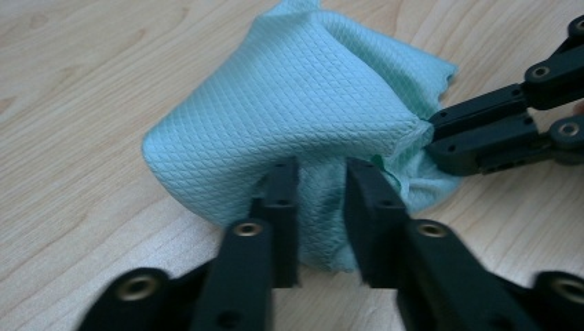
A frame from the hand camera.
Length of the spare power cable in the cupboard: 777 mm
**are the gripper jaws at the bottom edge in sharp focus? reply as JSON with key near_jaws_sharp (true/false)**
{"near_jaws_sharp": false}

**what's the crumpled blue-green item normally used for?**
wiping and cleaning surfaces

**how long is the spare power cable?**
The spare power cable is 777 mm long.

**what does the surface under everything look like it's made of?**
wood or wood-effect laminate

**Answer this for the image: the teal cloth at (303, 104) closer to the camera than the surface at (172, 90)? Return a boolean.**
True

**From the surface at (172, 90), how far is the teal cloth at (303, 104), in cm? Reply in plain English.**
It's about 11.4 cm.

